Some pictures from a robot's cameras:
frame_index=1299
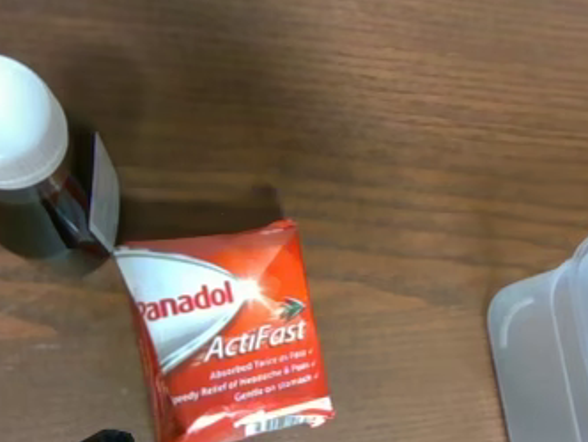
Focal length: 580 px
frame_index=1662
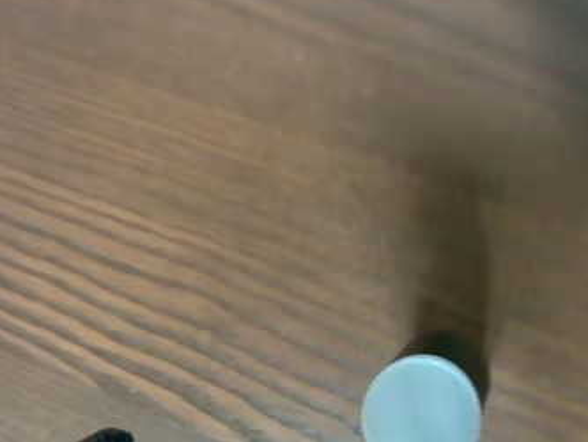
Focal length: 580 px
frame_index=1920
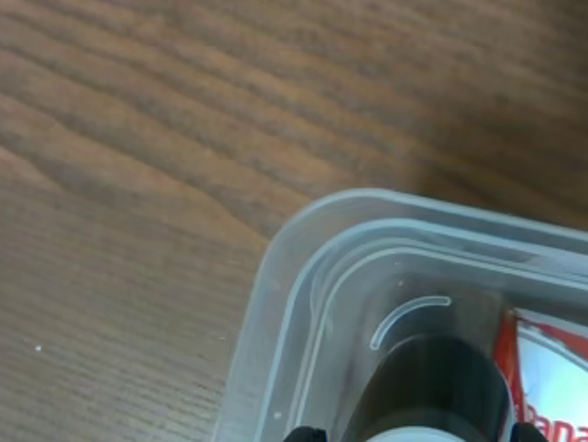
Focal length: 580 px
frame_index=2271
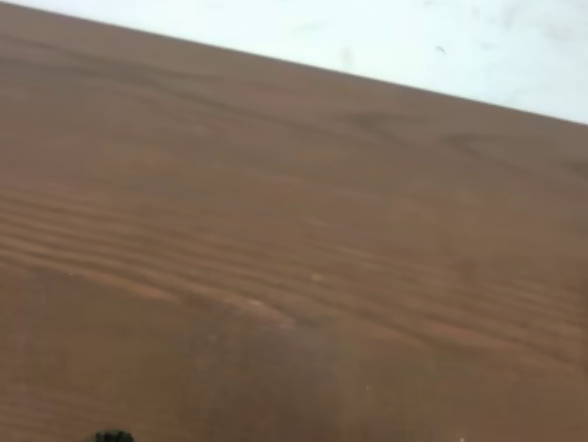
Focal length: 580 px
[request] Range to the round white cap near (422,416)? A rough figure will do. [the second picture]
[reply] 13 cm
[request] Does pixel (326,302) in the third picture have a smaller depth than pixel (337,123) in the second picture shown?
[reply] yes
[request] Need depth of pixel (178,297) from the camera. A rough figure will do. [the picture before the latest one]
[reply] 21 cm
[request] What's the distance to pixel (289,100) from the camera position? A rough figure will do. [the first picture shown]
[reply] 29 cm
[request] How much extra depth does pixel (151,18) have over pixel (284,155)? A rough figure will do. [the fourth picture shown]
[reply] 16 cm
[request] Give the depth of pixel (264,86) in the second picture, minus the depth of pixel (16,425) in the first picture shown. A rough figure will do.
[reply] 6 cm
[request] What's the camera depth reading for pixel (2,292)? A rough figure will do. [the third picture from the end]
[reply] 30 cm
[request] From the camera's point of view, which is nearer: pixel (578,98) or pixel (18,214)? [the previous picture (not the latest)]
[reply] pixel (578,98)
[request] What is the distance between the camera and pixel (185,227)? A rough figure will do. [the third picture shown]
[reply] 21 cm
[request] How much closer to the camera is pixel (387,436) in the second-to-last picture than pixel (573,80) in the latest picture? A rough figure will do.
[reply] 47 cm
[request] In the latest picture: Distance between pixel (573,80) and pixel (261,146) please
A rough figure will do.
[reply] 32 cm
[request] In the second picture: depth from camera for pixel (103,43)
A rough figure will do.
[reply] 33 cm
